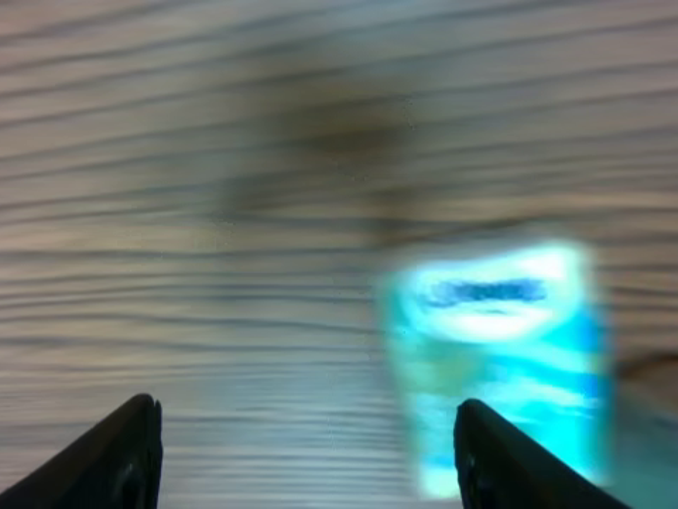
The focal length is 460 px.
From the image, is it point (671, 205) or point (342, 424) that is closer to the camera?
point (671, 205)

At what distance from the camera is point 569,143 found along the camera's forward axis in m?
0.13

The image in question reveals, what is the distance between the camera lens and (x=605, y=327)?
15.0 centimetres

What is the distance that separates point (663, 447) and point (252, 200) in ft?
0.53

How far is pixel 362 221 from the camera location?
138 mm

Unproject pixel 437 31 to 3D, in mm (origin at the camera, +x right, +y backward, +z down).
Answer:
(26, -122, -59)

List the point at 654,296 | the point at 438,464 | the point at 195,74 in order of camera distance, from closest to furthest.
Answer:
the point at 195,74 < the point at 654,296 < the point at 438,464

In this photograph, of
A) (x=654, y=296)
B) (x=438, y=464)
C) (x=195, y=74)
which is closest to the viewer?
(x=195, y=74)

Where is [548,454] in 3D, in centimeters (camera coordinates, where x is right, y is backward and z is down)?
(3.2, -7.0, 3.0)

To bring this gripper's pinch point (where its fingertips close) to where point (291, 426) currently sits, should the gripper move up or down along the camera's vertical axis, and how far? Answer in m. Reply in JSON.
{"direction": "down", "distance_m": 0.026}

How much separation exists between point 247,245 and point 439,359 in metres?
0.07

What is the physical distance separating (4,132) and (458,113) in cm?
13.0

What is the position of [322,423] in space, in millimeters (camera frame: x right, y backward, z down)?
(-6, -161, 59)

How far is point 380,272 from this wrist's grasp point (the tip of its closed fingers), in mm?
58

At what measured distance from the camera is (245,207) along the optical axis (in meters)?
0.14

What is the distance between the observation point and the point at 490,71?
0.12 metres

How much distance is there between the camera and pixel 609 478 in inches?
6.51

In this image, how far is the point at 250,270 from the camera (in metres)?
0.14

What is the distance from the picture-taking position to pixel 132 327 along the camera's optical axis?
0.15m

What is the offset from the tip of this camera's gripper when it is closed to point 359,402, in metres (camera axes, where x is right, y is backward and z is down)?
(0.011, -0.063, 0.017)

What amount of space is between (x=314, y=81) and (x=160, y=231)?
64 mm

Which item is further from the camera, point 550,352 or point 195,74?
point 550,352

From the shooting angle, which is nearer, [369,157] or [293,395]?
[369,157]

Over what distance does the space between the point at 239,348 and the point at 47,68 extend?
10.0cm

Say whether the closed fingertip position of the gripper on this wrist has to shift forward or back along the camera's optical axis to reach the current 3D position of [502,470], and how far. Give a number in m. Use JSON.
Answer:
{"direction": "back", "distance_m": 0.022}

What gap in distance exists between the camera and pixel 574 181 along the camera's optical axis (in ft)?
0.44

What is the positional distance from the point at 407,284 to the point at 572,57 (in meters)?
0.08
